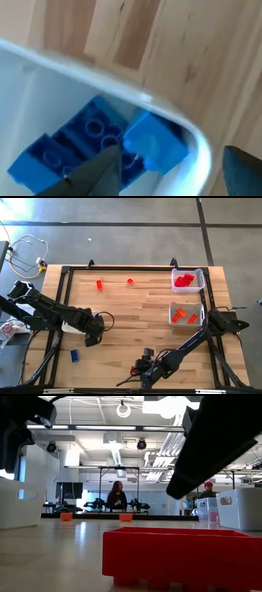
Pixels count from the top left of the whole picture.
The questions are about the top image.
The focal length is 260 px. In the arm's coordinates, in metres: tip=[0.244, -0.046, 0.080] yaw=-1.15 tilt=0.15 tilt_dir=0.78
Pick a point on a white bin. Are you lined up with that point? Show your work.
White bin: at (74, 148)
Where the gripper would land: (174, 140)
Gap right in the picture ≈ -0.068 m
Gap up in the picture ≈ -0.018 m
Picture right, in the arm's axes = (cos(yaw), sin(yaw)) = (cos(-1.15), sin(-1.15)) = (0.408, -0.913)
Picture up, in the arm's axes = (-sin(yaw), cos(yaw)) = (0.913, 0.408)
Move = gap right × picture right + gap up × picture up = -0.068 × (0.408, -0.913) + (-0.018) × (0.913, 0.408) = (-0.044, 0.055) m
Goal = tip + move = (0.244, -0.046) + (-0.044, 0.055) = (0.200, 0.009) m
Distance to move = √((-0.044)² + 0.055²) = 0.070 m
Lined up (within 0.02 m)? 0.070 ≥ 0.02, so no
